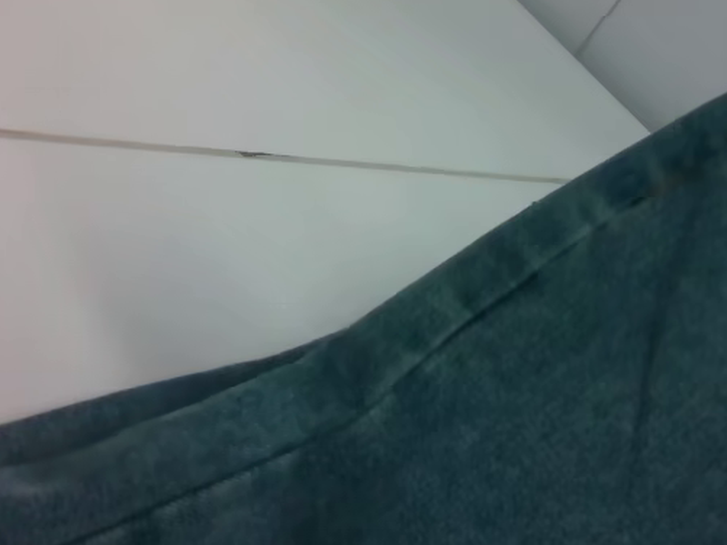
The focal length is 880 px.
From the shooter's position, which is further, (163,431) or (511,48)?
(511,48)

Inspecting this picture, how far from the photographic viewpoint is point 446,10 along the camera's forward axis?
713 mm

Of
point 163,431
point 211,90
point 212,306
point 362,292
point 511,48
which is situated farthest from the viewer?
point 511,48

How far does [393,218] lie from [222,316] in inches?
5.38

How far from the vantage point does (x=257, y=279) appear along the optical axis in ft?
1.080

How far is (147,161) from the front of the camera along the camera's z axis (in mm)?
348

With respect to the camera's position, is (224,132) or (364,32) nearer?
(224,132)

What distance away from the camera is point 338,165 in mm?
427

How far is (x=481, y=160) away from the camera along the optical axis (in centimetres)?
52.4

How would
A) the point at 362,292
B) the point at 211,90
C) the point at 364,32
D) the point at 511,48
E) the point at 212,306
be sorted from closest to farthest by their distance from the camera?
the point at 212,306
the point at 362,292
the point at 211,90
the point at 364,32
the point at 511,48

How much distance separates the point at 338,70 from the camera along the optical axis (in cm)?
51.2

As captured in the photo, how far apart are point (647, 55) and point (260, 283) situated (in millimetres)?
578

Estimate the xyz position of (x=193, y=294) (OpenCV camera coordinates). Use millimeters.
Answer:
(-58, 8, 304)

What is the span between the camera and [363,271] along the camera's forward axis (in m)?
0.370

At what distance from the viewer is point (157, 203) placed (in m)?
0.332

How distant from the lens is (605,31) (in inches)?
32.09

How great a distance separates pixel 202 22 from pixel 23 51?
124 mm

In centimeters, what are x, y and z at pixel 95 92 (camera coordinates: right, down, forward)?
(-10.9, -7.4, 36.6)

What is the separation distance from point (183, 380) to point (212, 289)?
0.159ft

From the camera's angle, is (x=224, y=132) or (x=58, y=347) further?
(x=224, y=132)

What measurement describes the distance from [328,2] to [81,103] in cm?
27.1

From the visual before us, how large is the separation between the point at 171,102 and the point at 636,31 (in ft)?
1.764

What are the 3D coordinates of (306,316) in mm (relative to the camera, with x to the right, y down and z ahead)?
(-21, 16, 328)
